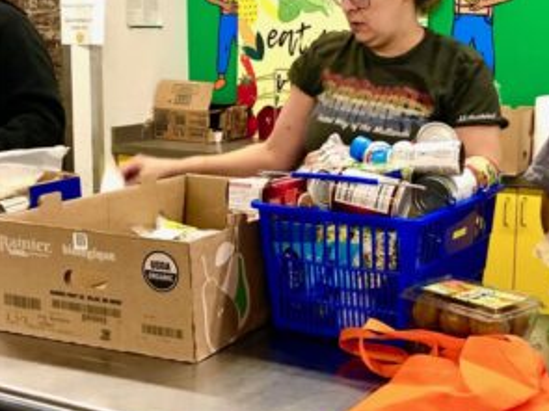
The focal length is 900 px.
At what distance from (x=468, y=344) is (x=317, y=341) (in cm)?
34

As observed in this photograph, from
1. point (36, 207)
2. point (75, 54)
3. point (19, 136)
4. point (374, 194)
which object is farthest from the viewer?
point (75, 54)

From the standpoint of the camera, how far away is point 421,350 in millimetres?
1302

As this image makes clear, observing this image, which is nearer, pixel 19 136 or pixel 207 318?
pixel 207 318

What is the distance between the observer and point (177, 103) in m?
4.14

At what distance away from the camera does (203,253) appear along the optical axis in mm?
1375

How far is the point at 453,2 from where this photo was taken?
12.4 ft

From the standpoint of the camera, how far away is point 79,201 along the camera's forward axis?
1.62 m

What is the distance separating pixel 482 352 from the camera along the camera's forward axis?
1.19 m

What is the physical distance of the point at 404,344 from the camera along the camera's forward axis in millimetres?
1318

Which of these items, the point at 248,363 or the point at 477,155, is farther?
the point at 477,155

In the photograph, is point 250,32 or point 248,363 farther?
point 250,32

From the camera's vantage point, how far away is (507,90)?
369 centimetres

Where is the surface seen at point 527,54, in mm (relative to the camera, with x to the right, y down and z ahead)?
(1041, -620, 3630)

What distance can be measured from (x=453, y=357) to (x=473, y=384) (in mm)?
142

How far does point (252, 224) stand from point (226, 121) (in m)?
2.63

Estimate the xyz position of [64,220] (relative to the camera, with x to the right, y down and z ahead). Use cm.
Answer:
(-36, 2, 159)

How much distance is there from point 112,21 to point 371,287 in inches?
117

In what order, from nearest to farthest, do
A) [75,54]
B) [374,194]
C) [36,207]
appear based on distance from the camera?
[374,194], [36,207], [75,54]

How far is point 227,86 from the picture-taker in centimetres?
440

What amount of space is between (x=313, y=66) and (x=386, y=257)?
85cm

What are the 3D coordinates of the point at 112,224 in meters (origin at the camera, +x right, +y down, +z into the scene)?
(-0.29, 0.03, 1.67)

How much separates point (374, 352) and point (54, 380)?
0.47m
